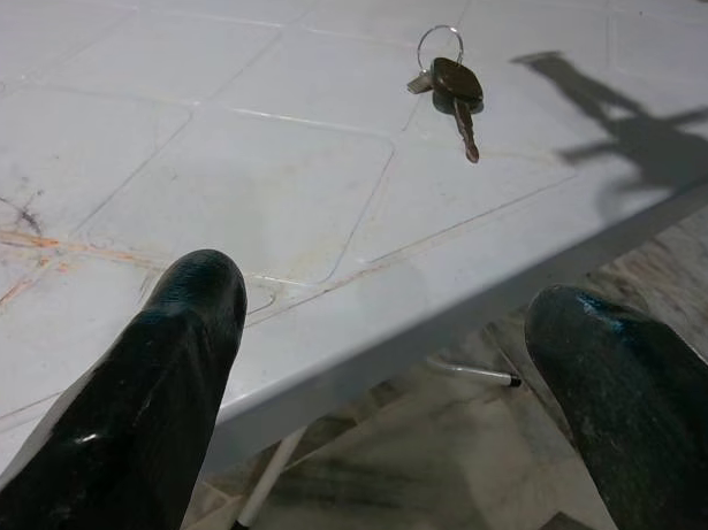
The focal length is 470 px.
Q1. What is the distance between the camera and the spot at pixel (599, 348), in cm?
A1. 7.8

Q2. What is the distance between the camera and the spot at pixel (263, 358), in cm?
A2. 16.1

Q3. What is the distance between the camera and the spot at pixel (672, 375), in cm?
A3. 6.5

